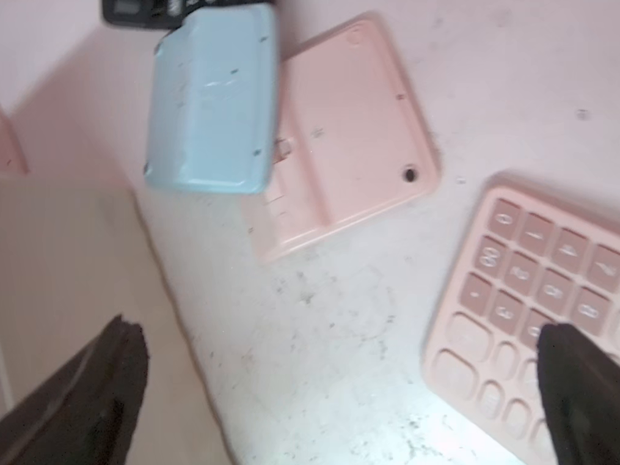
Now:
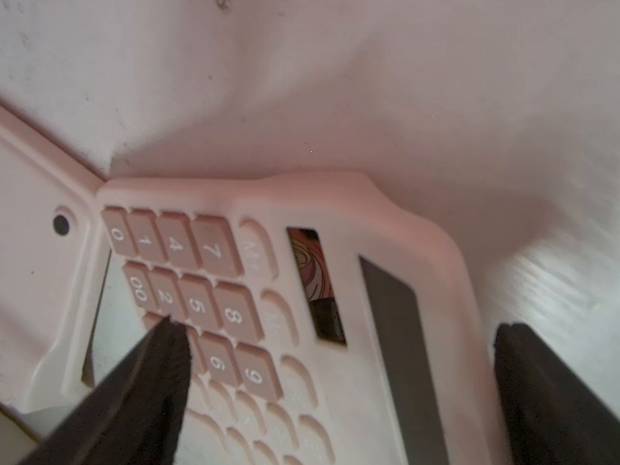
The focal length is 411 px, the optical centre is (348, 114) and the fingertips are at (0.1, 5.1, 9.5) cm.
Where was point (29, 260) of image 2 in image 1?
[362, 172]
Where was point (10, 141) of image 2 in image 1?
[407, 108]
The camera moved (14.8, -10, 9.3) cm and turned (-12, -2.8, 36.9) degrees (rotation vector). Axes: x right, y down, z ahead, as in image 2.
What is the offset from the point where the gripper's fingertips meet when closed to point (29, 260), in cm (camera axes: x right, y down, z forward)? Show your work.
Match in image 1: (362, 172)
Lens distortion: small
Without the rotation = (362, 172) rotated by (12, 2.8, -36.9) degrees = (386, 65)
Parallax in x = 386 − 29 = 357 px
Pixels from centre = 386 − 348 = 38 px
Depth = (focal length × move right − pixels from centre × move ahead) / parallax = (411 × 14.8 − 38 × 9.3) / 357 = (6082.8 − 353.4) / 357 = 5729.4 / 357 = 16.0 cm
Right of the camera ≈ -12.4 cm
Down from the camera ≈ 5.4 cm
From the fingertips = (right, down, depth) − fingertips = (-12.4, 5.4, 16.0) − (0.1, 5.1, 9.5) = (-12.5, 0.3, 6.5) cm
Would the fingertips close on that exact spot? no
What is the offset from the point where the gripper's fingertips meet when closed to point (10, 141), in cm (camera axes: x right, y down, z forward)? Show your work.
Match in image 1: (407, 108)
Lens distortion: small
Without the rotation = (407, 108) rotated by (12, 2.8, -36.9) degrees = (385, -17)
Parallax in x = 385 − 10 = 375 px
Pixels from centre = 385 − 348 = 37 px
Depth = (focal length × move right − pixels from centre × move ahead) / parallax = (411 × 14.8 − 37 × 9.3) / 375 = (6082.8 − 344.1) / 375 = 5738.7 / 375 = 15.3 cm
Right of the camera = (x − centre x) × depth / focal length = (10 − 348) × 15.3 / 411 = -12.6 cm
Down from the camera = (y − centre y) × depth / focal length = (141 − 114) × 15.3 / 411 = 1.0 cm
From the fingertips = (right, down, depth) − fingertips = (-12.6, 1.0, 15.3) − (0.1, 5.1, 9.5) = (-12.7, -4.1, 5.8) cm
Would the fingertips close on that exact spot? no
